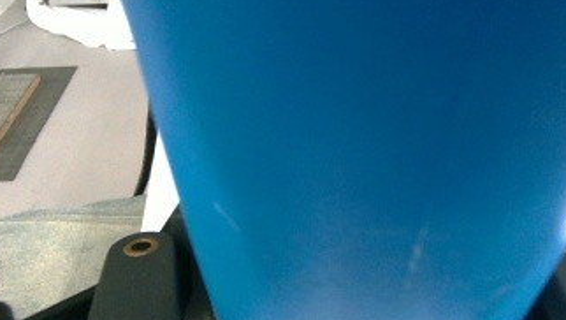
Say whether the spot at pixel (37, 60) sits closer to the lens than the spot at pixel (331, 310) does.

no

What depth would a depth sensor at the camera report for the spot at pixel (236, 298)?

about 6.6 centimetres

please estimate depth for the spot at pixel (239, 25)

about 3.5 centimetres

distance from camera to the spot at pixel (2, 283)?

about 32.2 centimetres

distance camera the spot at pixel (90, 104)

about 134.0 centimetres

Please estimate how far the spot at pixel (236, 298) lies from the spot at pixel (37, 60).

about 179.7 centimetres

Work out how far the spot at pixel (78, 173) is from the camera's viewpoint.

about 112.5 centimetres

